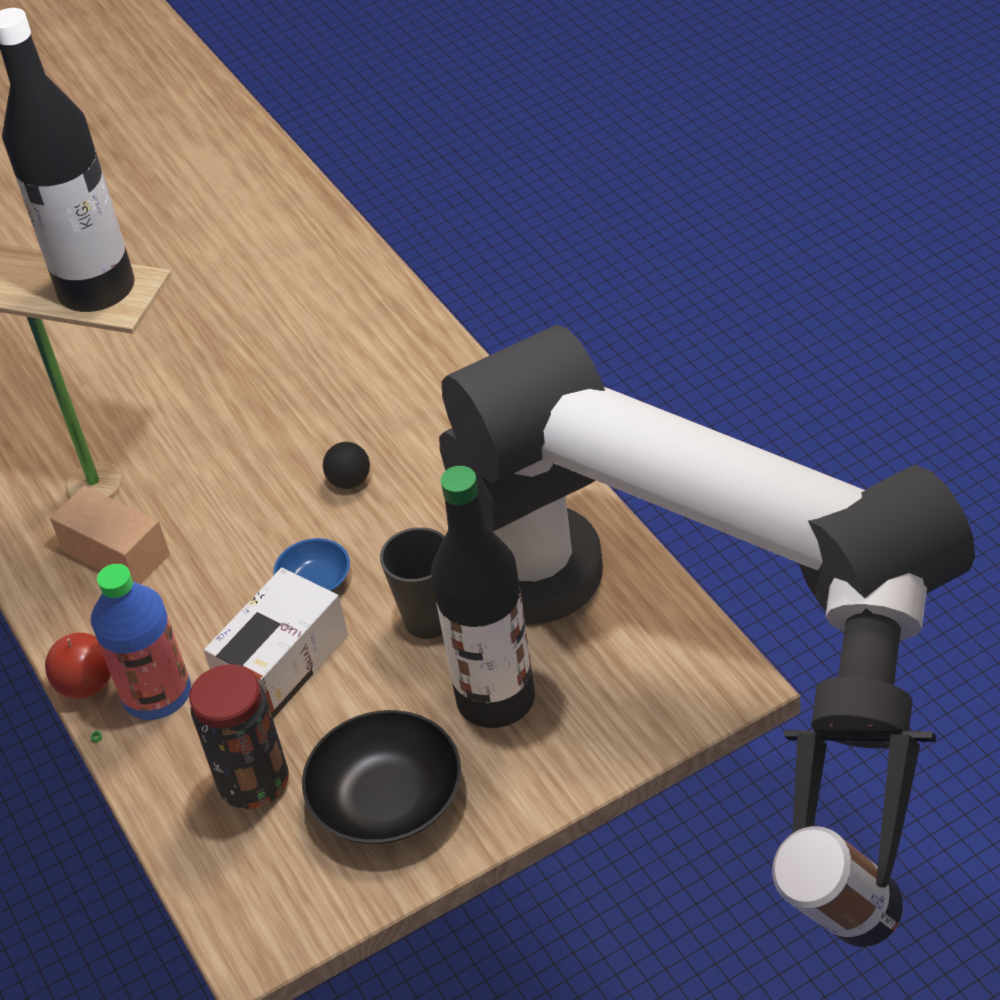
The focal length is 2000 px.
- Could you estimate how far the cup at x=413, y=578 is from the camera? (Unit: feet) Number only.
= 6.5
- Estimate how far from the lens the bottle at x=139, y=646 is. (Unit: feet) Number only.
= 6.1
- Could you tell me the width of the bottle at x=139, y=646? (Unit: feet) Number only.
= 0.2
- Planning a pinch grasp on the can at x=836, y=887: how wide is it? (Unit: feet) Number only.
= 0.2
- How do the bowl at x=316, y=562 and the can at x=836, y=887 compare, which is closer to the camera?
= can
